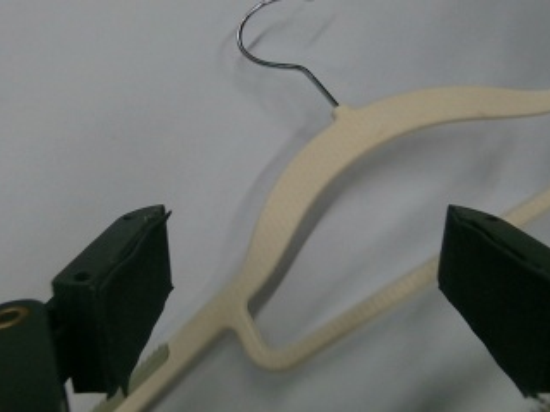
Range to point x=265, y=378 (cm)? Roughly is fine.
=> 13 cm
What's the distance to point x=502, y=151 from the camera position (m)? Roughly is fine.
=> 0.17 m
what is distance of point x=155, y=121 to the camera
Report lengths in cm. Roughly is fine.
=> 18 cm
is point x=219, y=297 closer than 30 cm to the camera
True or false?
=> true
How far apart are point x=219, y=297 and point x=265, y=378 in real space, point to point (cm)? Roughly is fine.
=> 3 cm
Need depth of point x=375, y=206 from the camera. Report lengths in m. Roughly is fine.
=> 0.16 m
